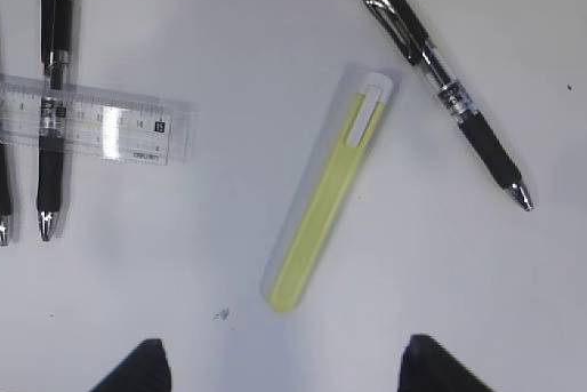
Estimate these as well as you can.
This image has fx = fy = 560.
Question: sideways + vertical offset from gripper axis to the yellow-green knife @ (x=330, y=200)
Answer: Right: 2.8 centimeters and down: 2.7 centimeters.

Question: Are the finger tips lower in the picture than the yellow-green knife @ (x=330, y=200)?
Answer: Yes.

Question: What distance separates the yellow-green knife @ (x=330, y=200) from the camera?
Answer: Approximately 28.0 centimeters.

